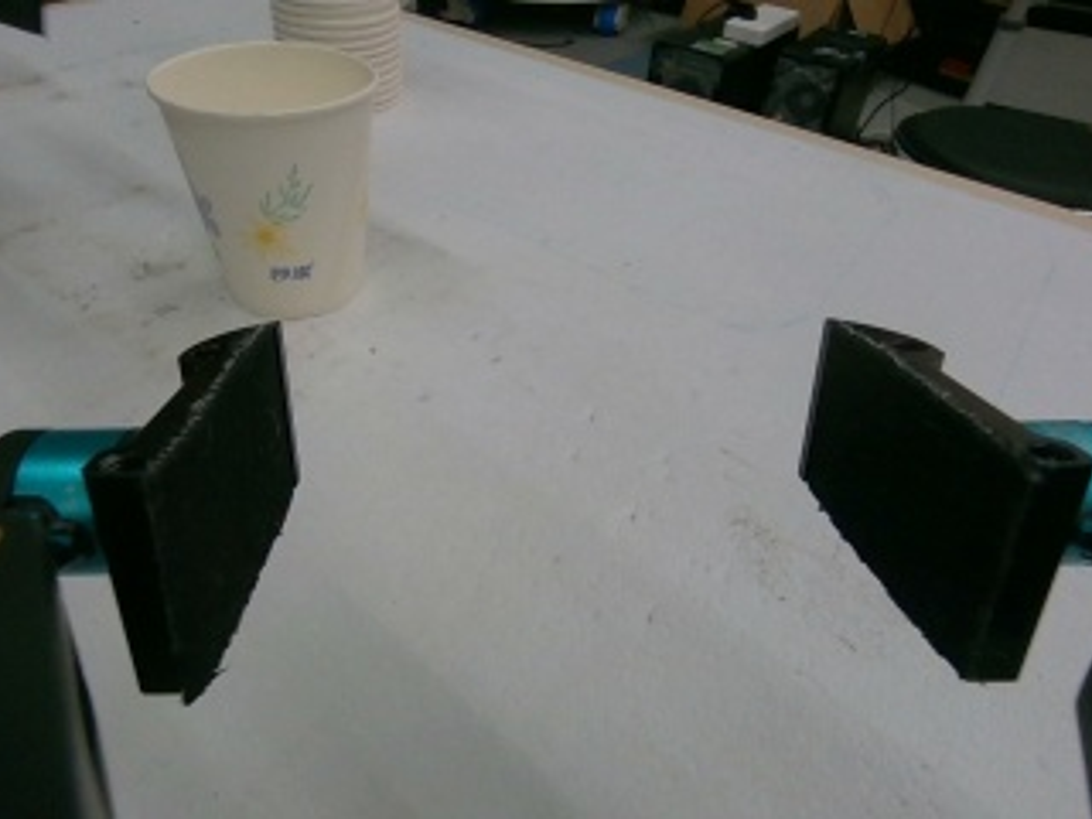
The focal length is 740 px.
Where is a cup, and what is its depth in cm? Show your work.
Position in the image: (264, 175)
Edges: (185, 180), (366, 180)
Span in pixels = 366 - 185 = 181 px
Physical span ≈ 6.0 cm
Distance from the camera = focal length · physical span / span in pixels = 740 · 6.0 / 181 = 24.5 cm
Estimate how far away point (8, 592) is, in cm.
5.9
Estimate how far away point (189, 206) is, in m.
0.340
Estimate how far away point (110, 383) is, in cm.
24.8
